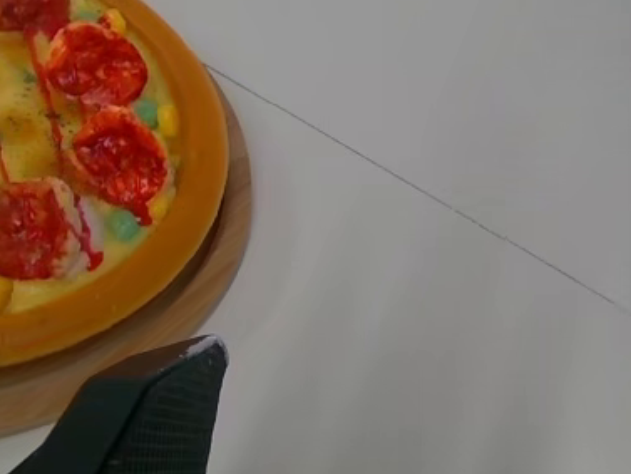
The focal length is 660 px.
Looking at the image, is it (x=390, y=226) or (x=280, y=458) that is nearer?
(x=280, y=458)

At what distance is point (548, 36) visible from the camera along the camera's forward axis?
420 millimetres

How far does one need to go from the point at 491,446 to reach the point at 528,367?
44 millimetres

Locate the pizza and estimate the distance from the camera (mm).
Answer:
(5, 175), 211 mm

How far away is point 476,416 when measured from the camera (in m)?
0.25

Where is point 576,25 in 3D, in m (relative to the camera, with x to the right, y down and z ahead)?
(0.177, -0.144, 0.438)

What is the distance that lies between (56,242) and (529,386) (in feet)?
0.63

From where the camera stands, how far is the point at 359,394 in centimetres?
24.3

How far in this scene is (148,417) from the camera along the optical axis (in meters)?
0.07

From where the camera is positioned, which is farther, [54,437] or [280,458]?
[280,458]

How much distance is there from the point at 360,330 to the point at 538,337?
0.09 metres

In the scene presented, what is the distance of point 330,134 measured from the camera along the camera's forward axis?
311 millimetres

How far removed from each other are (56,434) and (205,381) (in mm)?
29

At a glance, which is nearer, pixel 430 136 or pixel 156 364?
pixel 156 364

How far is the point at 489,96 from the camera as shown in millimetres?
366

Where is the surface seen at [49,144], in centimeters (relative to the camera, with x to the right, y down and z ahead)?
(-8.4, -2.9, 22.2)

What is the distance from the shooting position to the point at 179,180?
23.2cm

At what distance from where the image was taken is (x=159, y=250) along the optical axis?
0.21m
